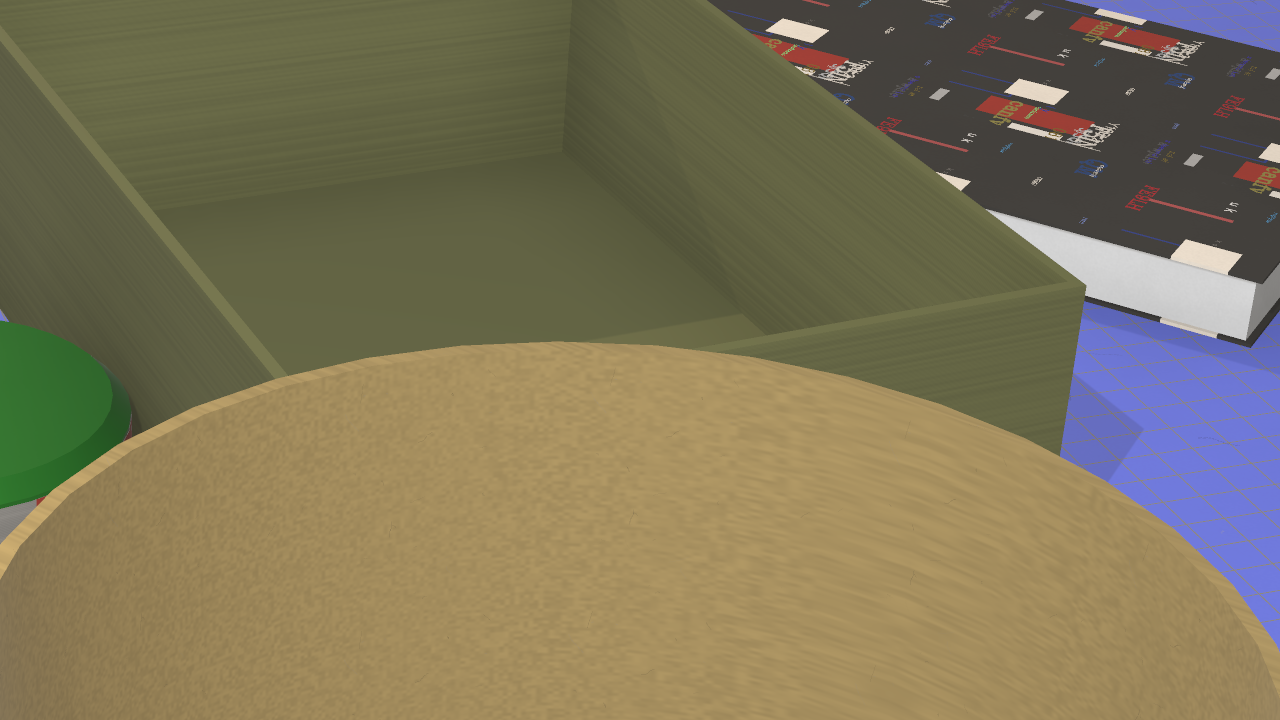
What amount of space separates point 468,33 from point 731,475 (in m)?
0.331

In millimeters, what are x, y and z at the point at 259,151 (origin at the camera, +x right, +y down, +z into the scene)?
(-104, -57, 844)

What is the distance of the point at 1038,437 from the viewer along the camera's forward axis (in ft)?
2.244

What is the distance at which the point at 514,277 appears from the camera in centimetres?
81.7

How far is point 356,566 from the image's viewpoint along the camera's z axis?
54.9 centimetres

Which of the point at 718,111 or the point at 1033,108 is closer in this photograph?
the point at 718,111

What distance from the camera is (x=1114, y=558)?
1.680 feet

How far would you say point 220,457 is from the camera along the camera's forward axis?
0.519 m

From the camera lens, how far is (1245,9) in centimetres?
104.2

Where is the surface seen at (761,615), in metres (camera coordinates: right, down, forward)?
(0.022, 0.047, 0.563)

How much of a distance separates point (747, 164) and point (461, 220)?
3.71 inches

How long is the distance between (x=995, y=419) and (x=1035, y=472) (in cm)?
15.3

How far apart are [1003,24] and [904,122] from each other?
0.297 ft

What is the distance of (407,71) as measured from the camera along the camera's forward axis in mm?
854

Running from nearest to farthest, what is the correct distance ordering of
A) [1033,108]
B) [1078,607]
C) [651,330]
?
[1078,607], [651,330], [1033,108]

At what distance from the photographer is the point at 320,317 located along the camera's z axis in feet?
2.587

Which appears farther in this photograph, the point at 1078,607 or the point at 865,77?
the point at 865,77

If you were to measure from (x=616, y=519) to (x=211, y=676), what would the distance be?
0.257 feet

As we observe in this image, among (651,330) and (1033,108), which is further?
(1033,108)

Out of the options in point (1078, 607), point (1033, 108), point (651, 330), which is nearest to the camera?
point (1078, 607)

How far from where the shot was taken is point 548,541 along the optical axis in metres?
0.560

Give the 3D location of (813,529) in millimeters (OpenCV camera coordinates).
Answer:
(31, 30, 553)

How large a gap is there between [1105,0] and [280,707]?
56.7cm
